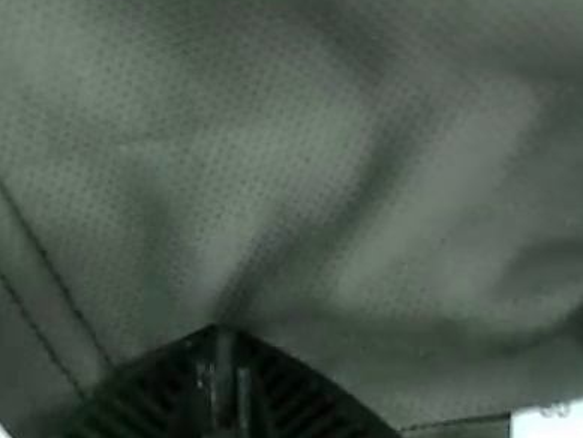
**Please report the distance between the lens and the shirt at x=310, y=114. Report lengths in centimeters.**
About 10.7 cm.

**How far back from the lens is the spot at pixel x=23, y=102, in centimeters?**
About 10.2 cm.

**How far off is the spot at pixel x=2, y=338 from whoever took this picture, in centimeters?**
About 11.5 cm.

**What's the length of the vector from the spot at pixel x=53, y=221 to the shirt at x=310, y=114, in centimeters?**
About 4.5 cm.

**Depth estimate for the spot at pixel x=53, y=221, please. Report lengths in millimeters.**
About 108 mm.

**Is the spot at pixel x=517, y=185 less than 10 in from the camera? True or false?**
True.

